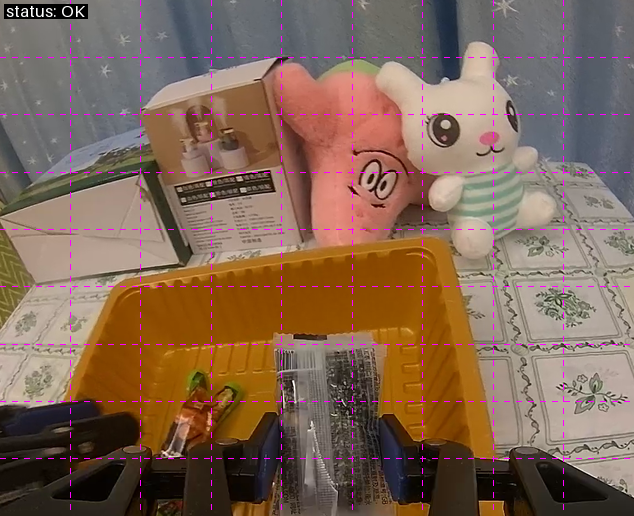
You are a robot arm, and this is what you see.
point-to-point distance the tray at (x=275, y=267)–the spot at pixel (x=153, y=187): 19.5 cm.
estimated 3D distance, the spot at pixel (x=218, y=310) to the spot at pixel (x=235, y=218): 14.3 cm.
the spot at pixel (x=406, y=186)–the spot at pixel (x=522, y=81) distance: 24.7 cm.
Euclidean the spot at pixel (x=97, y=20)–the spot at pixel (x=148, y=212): 55.1 cm.
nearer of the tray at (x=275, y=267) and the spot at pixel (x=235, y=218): The tray at (x=275, y=267).
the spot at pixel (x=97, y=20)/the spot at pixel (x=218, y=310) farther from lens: The spot at pixel (x=97, y=20).
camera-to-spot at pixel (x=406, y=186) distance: 40.2 cm.
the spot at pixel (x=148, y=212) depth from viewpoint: 42.1 cm.
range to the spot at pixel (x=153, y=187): 41.1 cm.
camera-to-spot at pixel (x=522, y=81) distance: 46.3 cm.
